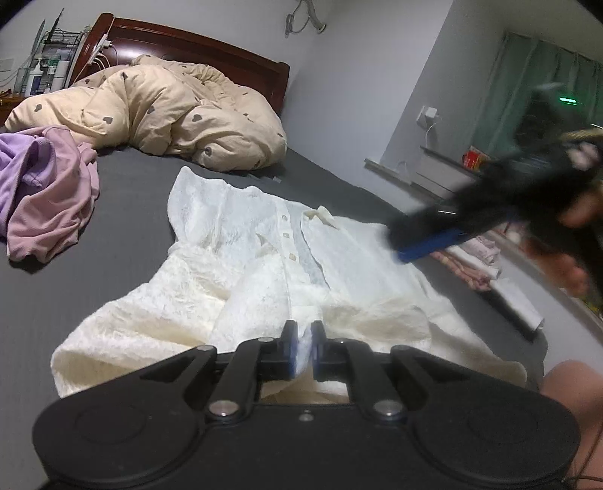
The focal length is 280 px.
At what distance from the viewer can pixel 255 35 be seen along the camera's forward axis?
1527 millimetres

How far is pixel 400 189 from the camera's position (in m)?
1.119

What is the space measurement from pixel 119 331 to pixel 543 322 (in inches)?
32.52

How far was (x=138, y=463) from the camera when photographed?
36 mm

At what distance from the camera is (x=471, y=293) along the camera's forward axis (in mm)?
616

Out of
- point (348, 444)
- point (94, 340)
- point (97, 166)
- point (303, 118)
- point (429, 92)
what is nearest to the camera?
point (348, 444)

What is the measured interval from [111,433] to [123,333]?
0.367 feet

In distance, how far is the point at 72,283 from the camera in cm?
18.1

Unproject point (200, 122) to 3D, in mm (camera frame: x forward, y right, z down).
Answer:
(597, -265, -336)

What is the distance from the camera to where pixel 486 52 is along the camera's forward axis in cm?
107.1

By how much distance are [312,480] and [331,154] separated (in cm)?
157.2

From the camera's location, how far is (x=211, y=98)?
2.768 ft

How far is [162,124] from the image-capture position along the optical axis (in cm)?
53.9

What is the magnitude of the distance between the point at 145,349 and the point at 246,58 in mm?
2059

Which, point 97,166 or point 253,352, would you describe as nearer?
point 253,352

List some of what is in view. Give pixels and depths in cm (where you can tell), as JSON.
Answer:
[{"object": "dark grey bed", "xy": [113, 279], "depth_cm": 21.2}, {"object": "beige duvet", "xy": [170, 113], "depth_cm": 54.1}, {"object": "white buttoned blouse", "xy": [271, 271]}]

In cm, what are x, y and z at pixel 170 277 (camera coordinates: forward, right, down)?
(19.9, -10.7, 1.4)
